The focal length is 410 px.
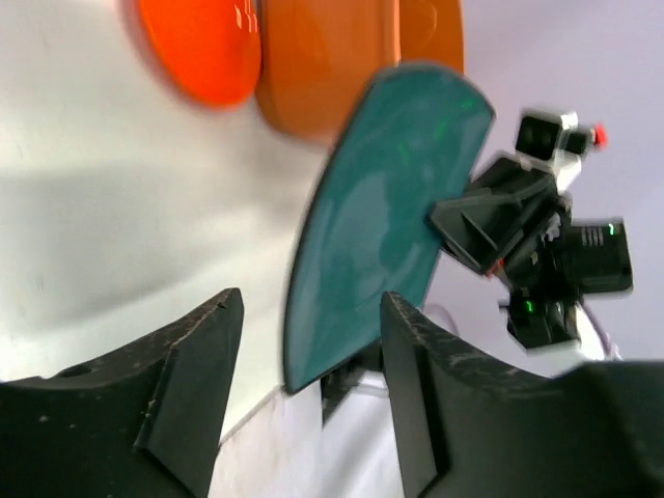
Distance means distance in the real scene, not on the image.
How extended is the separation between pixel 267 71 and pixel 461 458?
17.12 inches

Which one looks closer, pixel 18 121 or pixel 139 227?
pixel 18 121

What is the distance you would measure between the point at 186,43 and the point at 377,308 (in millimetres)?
277

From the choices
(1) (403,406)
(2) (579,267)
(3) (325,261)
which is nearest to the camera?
(1) (403,406)

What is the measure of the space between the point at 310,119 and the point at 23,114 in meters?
0.258

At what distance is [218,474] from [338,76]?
1.328 ft

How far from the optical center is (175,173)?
34.8 cm

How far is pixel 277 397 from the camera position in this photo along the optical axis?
0.489 meters

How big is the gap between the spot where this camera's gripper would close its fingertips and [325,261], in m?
0.057

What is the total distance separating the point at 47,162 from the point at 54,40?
78 millimetres

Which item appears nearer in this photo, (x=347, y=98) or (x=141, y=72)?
(x=141, y=72)

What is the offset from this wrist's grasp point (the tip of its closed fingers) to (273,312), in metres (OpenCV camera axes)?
(-0.055, 0.054, 0.332)

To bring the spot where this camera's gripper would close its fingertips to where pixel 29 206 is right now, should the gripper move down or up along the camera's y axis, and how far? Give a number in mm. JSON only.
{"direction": "up", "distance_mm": 45}

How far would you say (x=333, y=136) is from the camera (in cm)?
44.4

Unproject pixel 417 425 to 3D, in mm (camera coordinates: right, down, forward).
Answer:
(20, 37, 87)

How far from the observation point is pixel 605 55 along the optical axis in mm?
651

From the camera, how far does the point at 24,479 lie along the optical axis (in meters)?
0.049

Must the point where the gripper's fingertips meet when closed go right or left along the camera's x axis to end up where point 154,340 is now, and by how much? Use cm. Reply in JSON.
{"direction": "left", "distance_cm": 3.4}

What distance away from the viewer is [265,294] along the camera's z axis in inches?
18.33

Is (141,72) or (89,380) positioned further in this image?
(141,72)

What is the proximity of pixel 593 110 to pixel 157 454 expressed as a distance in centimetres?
81.8

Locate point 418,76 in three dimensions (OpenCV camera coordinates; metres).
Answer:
(0.050, -0.094, 0.215)

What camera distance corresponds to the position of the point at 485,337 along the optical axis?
862 mm

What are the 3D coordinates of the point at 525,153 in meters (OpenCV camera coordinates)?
(0.184, -0.091, 0.369)

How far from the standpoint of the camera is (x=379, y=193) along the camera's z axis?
0.765ft

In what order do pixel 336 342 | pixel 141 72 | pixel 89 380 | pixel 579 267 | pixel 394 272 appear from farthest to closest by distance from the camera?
pixel 579 267 → pixel 141 72 → pixel 394 272 → pixel 336 342 → pixel 89 380

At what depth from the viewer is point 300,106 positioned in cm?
42.3
